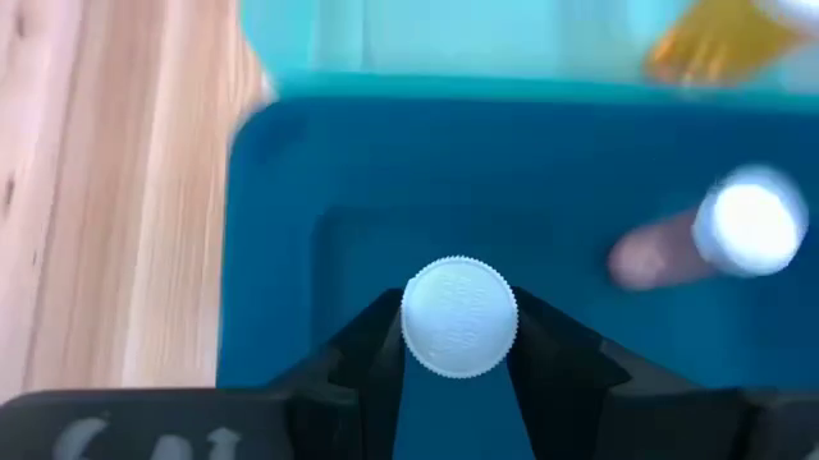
The white cap @ x=458, y=307 width?
=> 2.4 cm.
Give me the direct distance from the dark blue tray @ x=381, y=184 to the white cap @ x=458, y=307.
=> 8.7 cm.
Need the farther of the white cap @ x=458, y=307 and the dark blue tray @ x=381, y=184 from the camera.
=> The dark blue tray.
